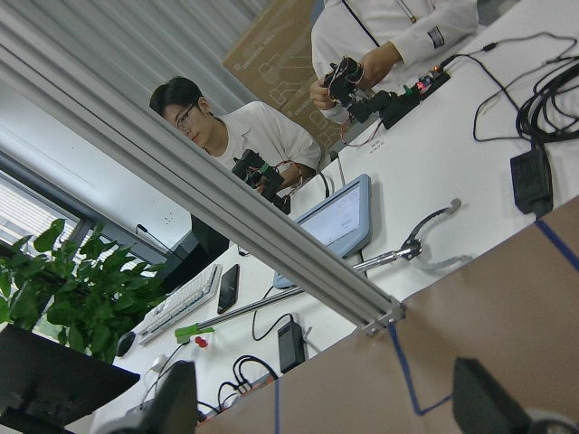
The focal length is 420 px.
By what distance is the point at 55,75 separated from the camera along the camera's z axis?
15.26 inches

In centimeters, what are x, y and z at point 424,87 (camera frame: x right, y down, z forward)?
(33.7, -32.8, 106.3)

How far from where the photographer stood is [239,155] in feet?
4.819

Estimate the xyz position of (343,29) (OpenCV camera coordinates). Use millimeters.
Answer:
(168, -606, 1357)

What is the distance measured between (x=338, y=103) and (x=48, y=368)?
1038 millimetres

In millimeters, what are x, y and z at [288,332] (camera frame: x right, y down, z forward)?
(-7, 237, 866)

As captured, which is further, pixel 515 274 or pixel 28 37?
pixel 515 274

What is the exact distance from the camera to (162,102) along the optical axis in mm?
1345

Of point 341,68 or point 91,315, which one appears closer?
point 341,68

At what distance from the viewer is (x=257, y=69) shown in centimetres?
277.3

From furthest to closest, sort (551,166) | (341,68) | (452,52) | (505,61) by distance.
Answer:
1. (452,52)
2. (341,68)
3. (505,61)
4. (551,166)

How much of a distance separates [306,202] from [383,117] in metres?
0.310

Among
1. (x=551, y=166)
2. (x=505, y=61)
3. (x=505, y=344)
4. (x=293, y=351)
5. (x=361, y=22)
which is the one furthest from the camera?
(x=361, y=22)

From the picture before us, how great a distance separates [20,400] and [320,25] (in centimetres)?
139.4

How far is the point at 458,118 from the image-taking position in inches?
35.81

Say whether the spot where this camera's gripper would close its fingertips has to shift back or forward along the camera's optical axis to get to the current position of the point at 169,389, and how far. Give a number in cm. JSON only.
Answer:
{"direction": "back", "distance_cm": 3.6}

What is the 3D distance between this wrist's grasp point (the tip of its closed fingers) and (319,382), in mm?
526

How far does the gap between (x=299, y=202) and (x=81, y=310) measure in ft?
7.124

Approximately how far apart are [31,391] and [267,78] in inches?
89.96

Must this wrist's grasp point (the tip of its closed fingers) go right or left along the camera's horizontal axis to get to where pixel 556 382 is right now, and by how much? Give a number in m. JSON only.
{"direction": "right", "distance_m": 0.250}

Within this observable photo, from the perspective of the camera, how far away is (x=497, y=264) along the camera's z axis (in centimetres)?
53.8

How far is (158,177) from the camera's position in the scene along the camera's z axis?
453mm

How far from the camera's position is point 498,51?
0.947 meters

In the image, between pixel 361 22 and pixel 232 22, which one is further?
pixel 232 22

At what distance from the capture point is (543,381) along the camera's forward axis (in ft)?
1.384

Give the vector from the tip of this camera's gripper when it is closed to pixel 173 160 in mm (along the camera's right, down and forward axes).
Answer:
(-135, -117, 281)

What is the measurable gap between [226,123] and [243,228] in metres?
1.038
